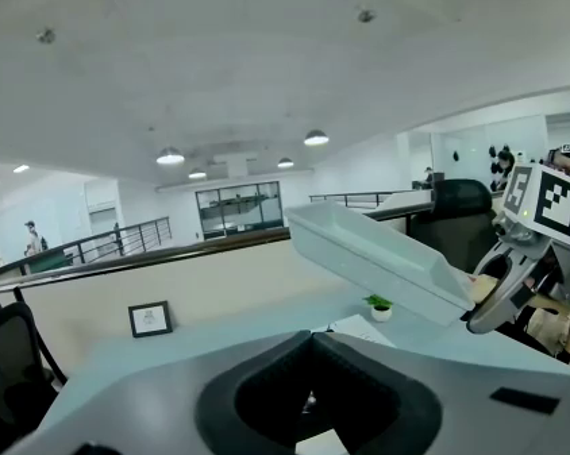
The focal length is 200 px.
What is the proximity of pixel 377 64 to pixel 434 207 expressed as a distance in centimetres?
380.4

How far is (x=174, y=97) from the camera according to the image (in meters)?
3.45

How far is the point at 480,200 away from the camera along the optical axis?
72.4cm

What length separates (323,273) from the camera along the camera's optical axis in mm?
820

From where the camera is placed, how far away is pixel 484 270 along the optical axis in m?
0.20

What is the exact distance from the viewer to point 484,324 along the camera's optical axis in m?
0.15

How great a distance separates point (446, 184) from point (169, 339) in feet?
4.24

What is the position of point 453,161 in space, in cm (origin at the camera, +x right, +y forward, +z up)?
(414.6, 399.0, 171.1)

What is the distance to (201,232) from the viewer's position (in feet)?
20.35

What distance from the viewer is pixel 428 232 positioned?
0.77 m

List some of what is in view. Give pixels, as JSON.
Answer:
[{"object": "pan", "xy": [378, 254]}]

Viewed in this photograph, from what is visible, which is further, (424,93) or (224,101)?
(224,101)

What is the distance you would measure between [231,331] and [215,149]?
612.8 cm

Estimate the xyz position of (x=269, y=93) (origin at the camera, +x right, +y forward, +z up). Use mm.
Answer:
(-382, 3941, 2844)

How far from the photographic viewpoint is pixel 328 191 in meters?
6.09

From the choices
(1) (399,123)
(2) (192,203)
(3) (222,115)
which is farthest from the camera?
(2) (192,203)

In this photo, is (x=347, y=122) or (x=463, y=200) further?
(x=347, y=122)

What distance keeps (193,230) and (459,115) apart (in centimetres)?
743.1
